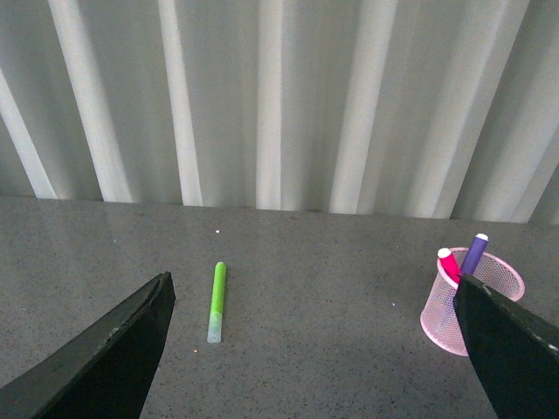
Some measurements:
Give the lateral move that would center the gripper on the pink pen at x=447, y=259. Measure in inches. Best guess: 7.4 in to the right.
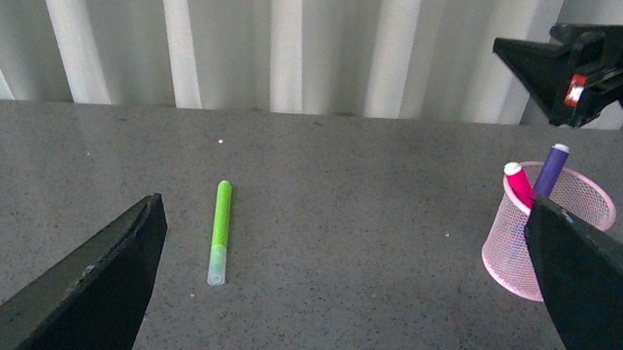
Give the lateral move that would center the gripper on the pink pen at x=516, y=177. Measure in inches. Best guess: 7.3 in to the right.
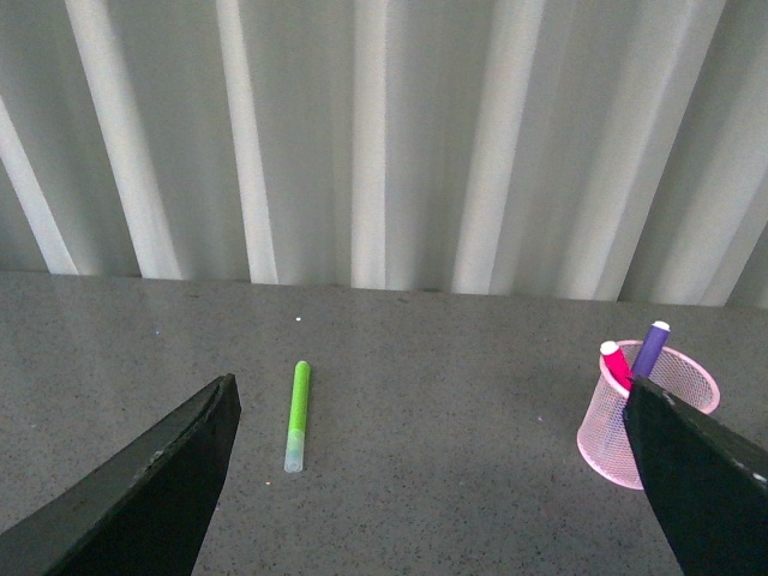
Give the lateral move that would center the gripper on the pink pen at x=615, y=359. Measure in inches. Best guess: 7.4 in to the right.
